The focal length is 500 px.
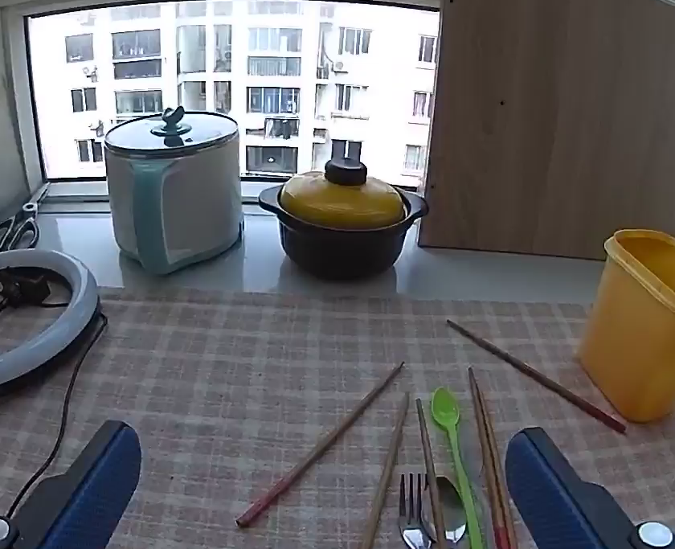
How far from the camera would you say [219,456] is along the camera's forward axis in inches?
14.09

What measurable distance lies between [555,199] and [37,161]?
805mm

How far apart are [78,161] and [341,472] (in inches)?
25.97

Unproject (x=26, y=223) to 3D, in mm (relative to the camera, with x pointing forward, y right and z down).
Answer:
(621, -453, -80)

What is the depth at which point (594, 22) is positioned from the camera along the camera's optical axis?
21.19 inches

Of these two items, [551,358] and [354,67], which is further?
[354,67]

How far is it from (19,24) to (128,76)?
20.3 centimetres

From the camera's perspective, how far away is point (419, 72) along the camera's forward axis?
68.4cm

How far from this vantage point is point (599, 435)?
0.40 m

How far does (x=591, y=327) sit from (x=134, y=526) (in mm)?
454

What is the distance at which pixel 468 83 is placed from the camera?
57.9 cm

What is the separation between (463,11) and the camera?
0.54m

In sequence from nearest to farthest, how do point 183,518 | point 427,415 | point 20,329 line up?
point 183,518, point 427,415, point 20,329

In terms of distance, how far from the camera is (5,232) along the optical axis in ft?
1.97

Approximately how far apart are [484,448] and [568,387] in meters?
0.14

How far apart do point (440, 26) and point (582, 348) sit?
0.41 meters

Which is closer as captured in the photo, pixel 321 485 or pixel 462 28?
pixel 321 485

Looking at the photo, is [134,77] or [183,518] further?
[134,77]

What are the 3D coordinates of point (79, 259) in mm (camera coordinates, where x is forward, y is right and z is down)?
(577, -332, -22)

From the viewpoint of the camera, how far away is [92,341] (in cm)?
44.0

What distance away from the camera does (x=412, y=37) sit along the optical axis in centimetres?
65.5

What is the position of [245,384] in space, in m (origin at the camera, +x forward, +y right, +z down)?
(0.428, -0.082, 0.098)

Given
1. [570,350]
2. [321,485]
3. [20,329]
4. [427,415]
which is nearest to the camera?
[321,485]
